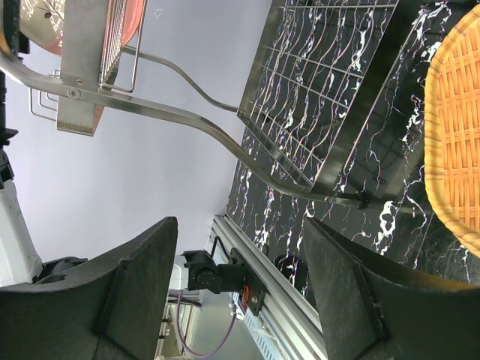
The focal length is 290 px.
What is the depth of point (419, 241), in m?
0.32
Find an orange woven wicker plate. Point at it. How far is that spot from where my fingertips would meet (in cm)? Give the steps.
Where the fingertips would meet: at (239, 221), depth ≈ 14.9 cm
Orange woven wicker plate: at (452, 86), depth ≈ 25.1 cm
Ahead = object depth − fingertip depth = 25.1 − 14.9 = 10.2 cm
Right of the fingertips ≈ 18.3 cm
Down from the fingertips ≈ -10.3 cm
Straight-line distance = √(ahead² + right² + down²) = √(10.2² + 18.3² + (-10.3)²) = 23.3 cm
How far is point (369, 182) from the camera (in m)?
0.40
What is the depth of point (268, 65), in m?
0.65
